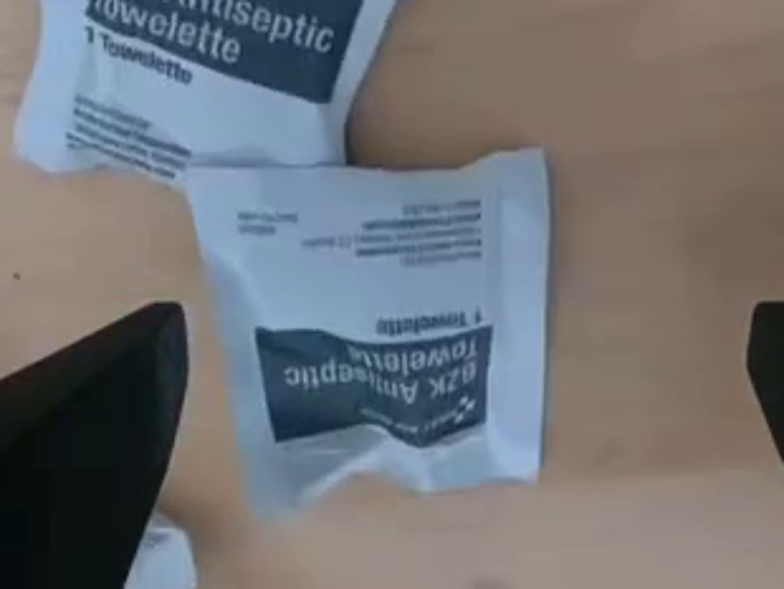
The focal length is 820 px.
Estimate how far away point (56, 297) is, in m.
0.133
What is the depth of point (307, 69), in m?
0.109
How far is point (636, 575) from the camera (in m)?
0.134
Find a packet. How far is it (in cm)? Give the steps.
Pixel: (378, 269)
Endpoints: (221, 340), (544, 323)
Size in pixels = √((544 − 221)² + (340 − 323)²) = 323 px
Physical size ≈ 4.8 cm
Depth = focal length × physical size ÷ size in pixels = 820 × 4.8 ÷ 323 = 12.2 cm
